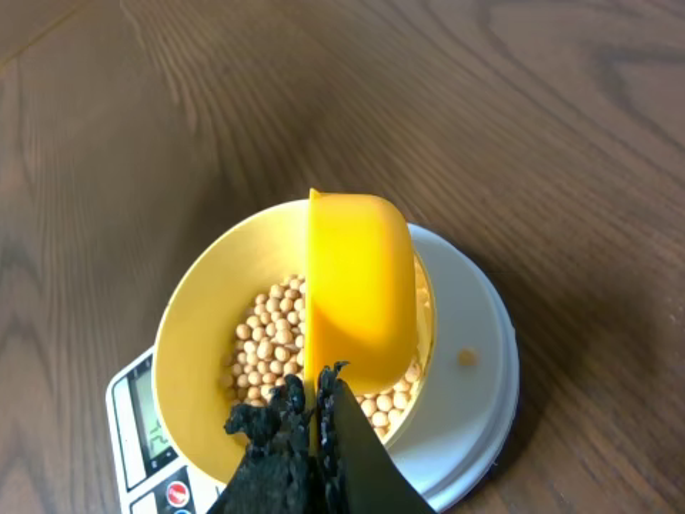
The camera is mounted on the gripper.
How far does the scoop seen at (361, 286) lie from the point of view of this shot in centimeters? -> 12.9 centimeters
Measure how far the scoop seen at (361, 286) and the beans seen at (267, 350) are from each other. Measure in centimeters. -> 10.0 centimeters
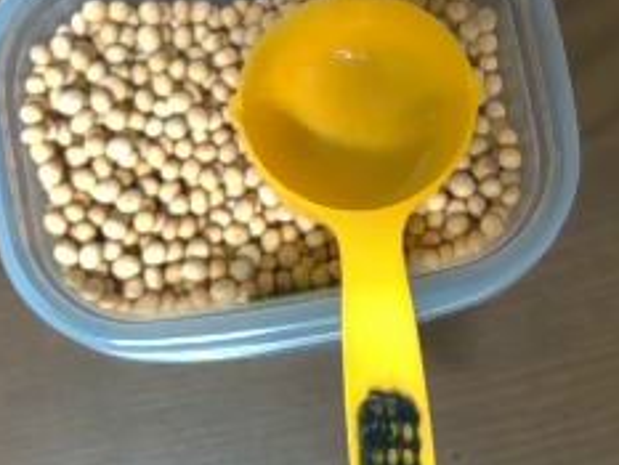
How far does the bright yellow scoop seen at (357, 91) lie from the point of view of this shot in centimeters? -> 25.2 centimeters
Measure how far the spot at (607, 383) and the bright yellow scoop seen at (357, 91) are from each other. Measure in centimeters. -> 13.8 centimeters
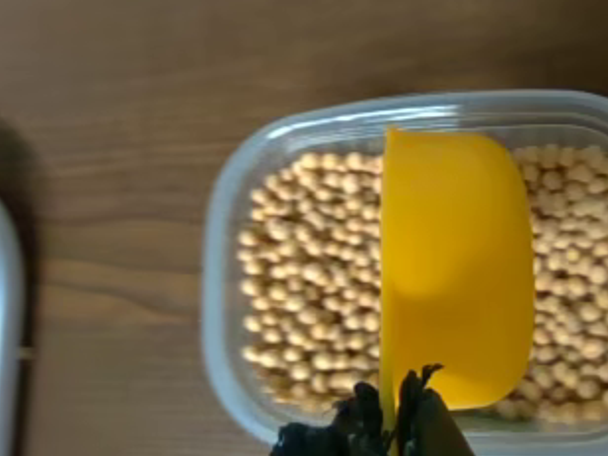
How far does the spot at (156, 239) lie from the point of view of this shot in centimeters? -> 33.2 centimeters
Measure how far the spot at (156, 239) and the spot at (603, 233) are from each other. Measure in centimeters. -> 21.6 centimeters
